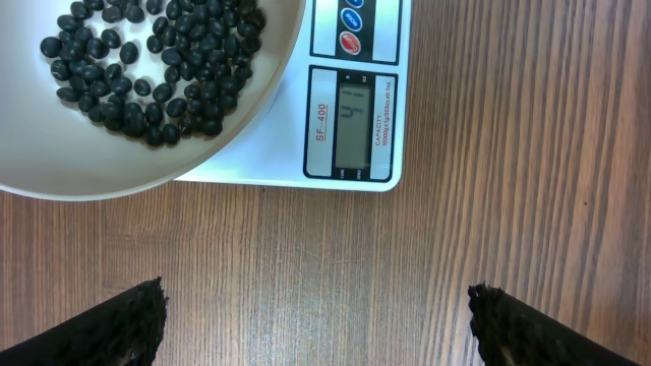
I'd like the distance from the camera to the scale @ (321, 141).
approx. 20 cm
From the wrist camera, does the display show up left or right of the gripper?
right
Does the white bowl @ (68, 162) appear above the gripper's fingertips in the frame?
yes
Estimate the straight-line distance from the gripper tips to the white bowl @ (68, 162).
approx. 14 cm
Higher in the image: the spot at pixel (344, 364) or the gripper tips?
the gripper tips
